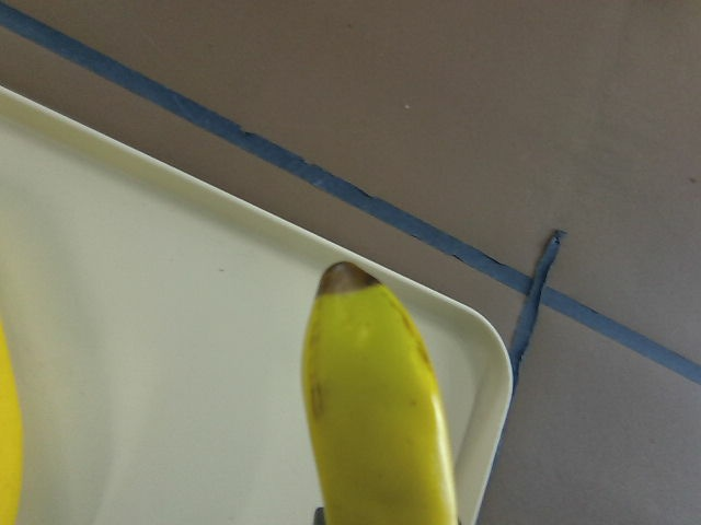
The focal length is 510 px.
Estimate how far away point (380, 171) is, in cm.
25.2
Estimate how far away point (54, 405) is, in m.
0.197
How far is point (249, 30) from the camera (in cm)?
24.4
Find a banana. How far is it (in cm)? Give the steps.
Location: (376, 416)
Endpoints: (306, 407), (437, 387)
Apparent size = sqrt((437 - 306)^2 + (407 - 387)^2) = 133 px
Physical size: about 2.9 cm
Depth = focal length * physical size / apparent size = 510 * 2.9 / 133 = 11.1 cm
